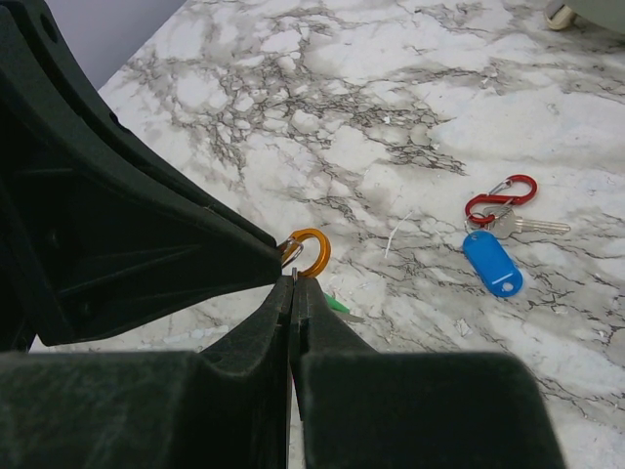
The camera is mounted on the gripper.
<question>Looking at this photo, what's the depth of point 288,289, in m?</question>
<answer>I'd say 0.126 m.</answer>
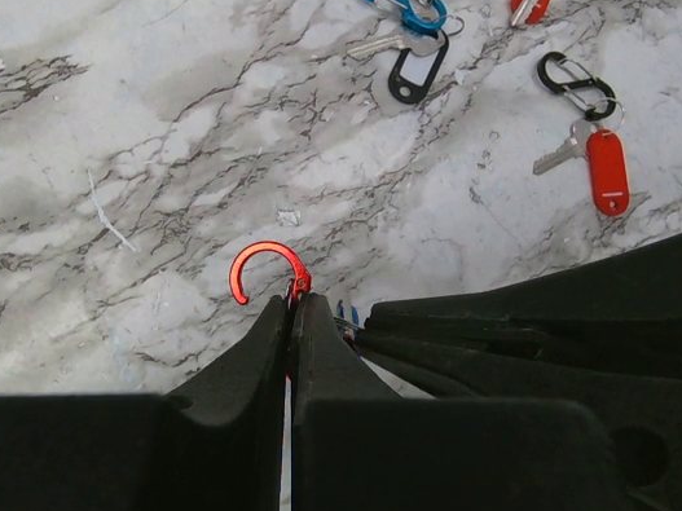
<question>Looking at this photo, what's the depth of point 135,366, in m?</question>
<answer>I'd say 0.220 m.</answer>
